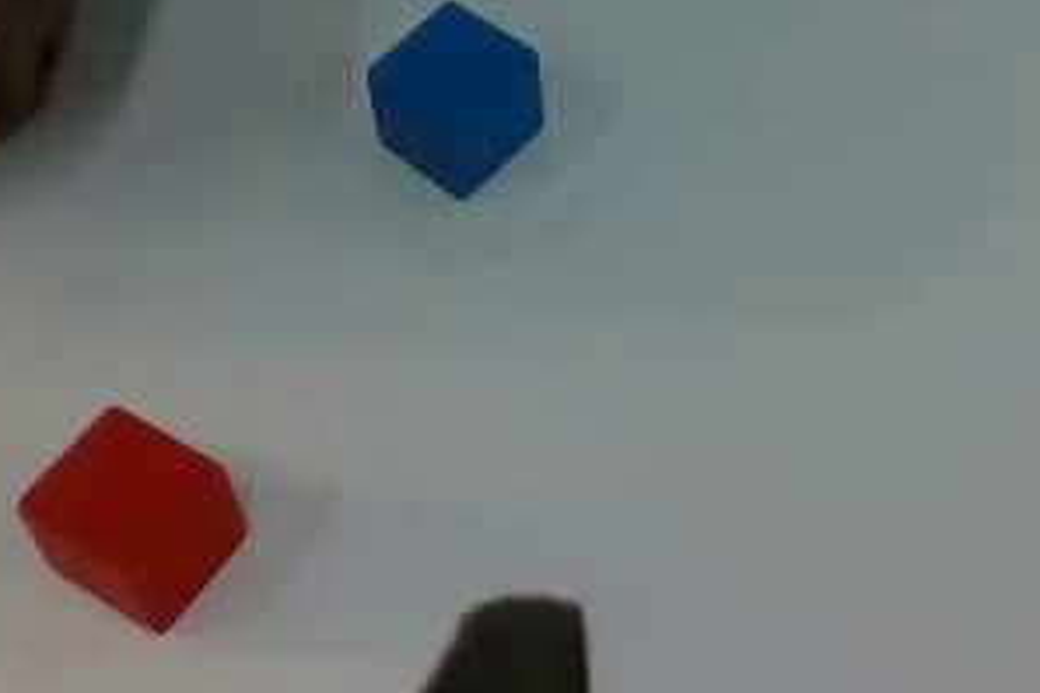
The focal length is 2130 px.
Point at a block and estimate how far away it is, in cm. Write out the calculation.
Location: (138, 519)
Edges: (64, 457), (209, 579)
Size in the image = √((209 − 64)² + (579 − 457)²) = 189 px
True size ≈ 3.8 cm
Distance = focal length × true size / size in the image = 2130 × 3.8 / 189 = 42.8 cm
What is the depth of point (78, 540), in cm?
41.1
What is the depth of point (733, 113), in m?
0.512
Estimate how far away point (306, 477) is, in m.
0.450
